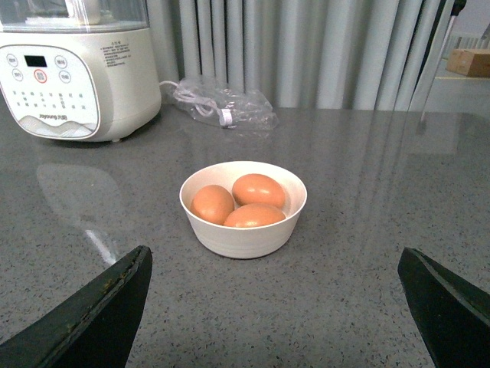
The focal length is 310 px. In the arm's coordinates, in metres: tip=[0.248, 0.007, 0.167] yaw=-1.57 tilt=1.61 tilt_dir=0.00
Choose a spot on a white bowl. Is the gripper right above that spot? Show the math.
White bowl: pixel (242, 243)
Where the gripper would land: below the picture
Error right in the picture ≈ -0.013 m
Error up in the picture ≈ 0.123 m
Picture right, in the arm's axes = (cos(yaw), sin(yaw)) = (cos(-1.57), sin(-1.57)) = (0.001, -1.000)
Picture up, in the arm's axes = (-sin(yaw), cos(yaw)) = (1.000, 0.001)
Move = error right * picture right + error up * picture up = -0.013 * (0.001, -1.000) + 0.123 * (1.000, 0.001) = (0.123, 0.013) m
Goal = tip + move = (0.248, 0.007) + (0.123, 0.013) = (0.371, 0.020) m
Length of the move = sqrt(0.123^2 + 0.013^2) = 0.124 m
Lined up (within 0.02 m)? 0.124 >= 0.02, so no
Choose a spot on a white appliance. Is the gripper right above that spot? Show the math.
White appliance: pixel (79, 80)
Where the gripper would land: below the picture
Error right in the picture ≈ -0.237 m
Error up in the picture ≈ 0.357 m
Picture right, in the arm's axes = (cos(yaw), sin(yaw)) = (cos(-1.57), sin(-1.57)) = (0.001, -1.000)
Picture up, in the arm's axes = (-sin(yaw), cos(yaw)) = (1.000, 0.001)
Move = error right * picture right + error up * picture up = -0.237 * (0.001, -1.000) + 0.357 * (1.000, 0.001) = (0.357, 0.237) m
Goal = tip + move = (0.248, 0.007) + (0.357, 0.237) = (0.605, 0.244) m
Length of the move = sqrt(0.357^2 + 0.237^2) = 0.429 m
Lined up (within 0.02 m)? 0.429 >= 0.02, so no
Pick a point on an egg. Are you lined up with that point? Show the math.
Egg: pixel (213, 203)
Where the gripper would land: below the picture
Error right in the picture ≈ -0.040 m
Error up in the picture ≈ 0.165 m
Picture right, in the arm's axes = (cos(yaw), sin(yaw)) = (cos(-1.57), sin(-1.57)) = (0.001, -1.000)
Picture up, in the arm's axes = (-sin(yaw), cos(yaw)) = (1.000, 0.001)
Move = error right * picture right + error up * picture up = -0.040 * (0.001, -1.000) + 0.165 * (1.000, 0.001) = (0.165, 0.040) m
Goal = tip + move = (0.248, 0.007) + (0.165, 0.040) = (0.413, 0.047) m
Length of the move = sqrt(0.165^2 + 0.040^2) = 0.170 m
Lined up (within 0.02 m)? 0.170 >= 0.02, so no
